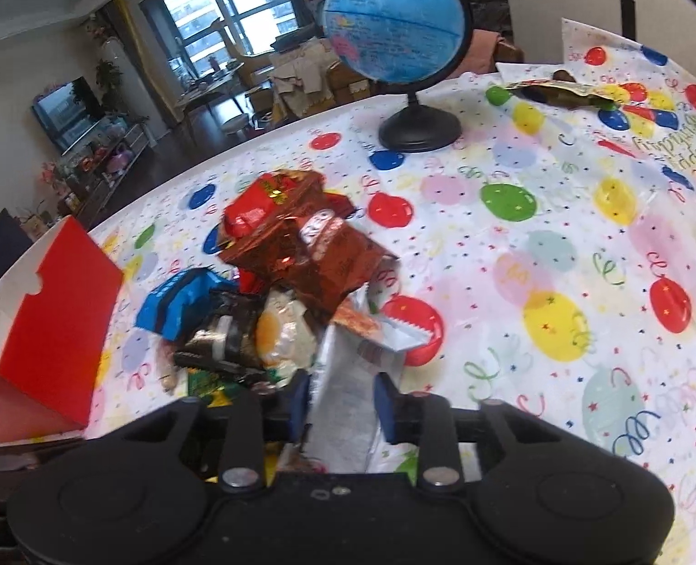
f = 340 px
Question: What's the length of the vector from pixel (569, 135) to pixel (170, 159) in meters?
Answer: The real-world distance between pixel (569, 135) and pixel (170, 159) is approximately 3.52 meters.

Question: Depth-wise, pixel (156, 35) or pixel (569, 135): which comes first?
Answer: For pixel (156, 35) versus pixel (569, 135), closer to the camera is pixel (569, 135).

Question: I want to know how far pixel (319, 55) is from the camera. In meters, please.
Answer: The camera sees pixel (319, 55) at a depth of 1.52 meters.

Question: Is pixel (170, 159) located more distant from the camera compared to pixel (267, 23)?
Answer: no

